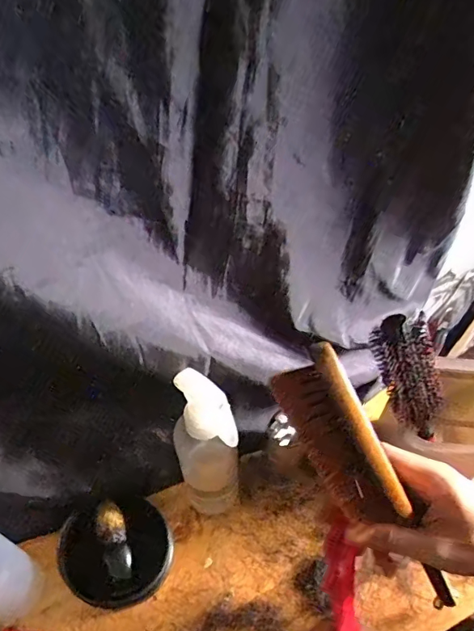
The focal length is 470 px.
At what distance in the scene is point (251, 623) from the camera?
0.359 metres

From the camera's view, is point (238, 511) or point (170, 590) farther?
point (238, 511)

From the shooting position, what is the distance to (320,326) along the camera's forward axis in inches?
16.66

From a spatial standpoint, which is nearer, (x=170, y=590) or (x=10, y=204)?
(x=10, y=204)

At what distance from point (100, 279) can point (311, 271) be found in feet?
0.592

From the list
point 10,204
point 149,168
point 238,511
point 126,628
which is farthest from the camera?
point 238,511

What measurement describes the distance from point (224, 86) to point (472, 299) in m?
0.631

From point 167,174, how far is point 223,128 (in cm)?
3.7

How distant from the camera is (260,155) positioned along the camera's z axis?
0.297 m

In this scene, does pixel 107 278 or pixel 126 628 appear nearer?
pixel 107 278

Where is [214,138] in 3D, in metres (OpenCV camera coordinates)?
(-0.014, -0.087, 0.283)

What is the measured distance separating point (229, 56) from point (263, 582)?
0.376 m

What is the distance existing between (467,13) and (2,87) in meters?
0.235

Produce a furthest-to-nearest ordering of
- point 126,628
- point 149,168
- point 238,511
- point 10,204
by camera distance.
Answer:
point 238,511
point 126,628
point 149,168
point 10,204

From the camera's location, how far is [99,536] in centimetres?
37.7

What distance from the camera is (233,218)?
31.4cm

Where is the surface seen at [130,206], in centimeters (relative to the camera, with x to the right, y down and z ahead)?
(-5.9, -5.4, 27.7)

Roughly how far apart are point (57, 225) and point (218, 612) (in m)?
0.333

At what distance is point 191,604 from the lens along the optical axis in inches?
14.55

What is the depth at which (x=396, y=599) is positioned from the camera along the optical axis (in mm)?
377

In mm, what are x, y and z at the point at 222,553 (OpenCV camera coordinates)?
(-13, 223, 403)

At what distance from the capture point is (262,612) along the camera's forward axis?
0.365m

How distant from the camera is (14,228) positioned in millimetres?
233
